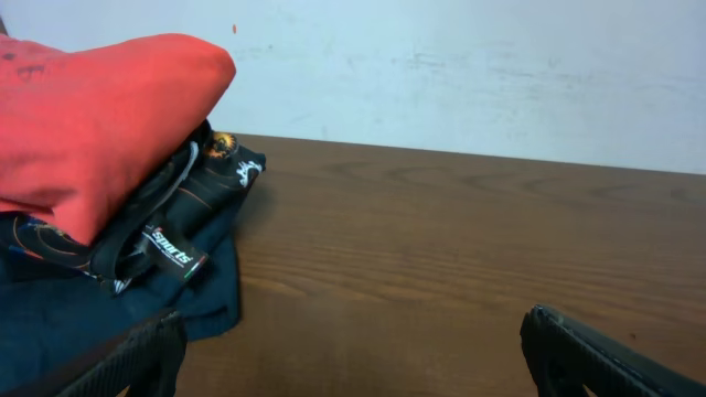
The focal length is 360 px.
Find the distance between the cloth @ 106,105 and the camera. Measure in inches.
9.8
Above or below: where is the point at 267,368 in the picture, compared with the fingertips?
below
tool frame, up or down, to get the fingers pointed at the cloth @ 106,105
up
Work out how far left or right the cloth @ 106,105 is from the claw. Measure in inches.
left by 6.9
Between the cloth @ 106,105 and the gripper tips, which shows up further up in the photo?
the cloth @ 106,105
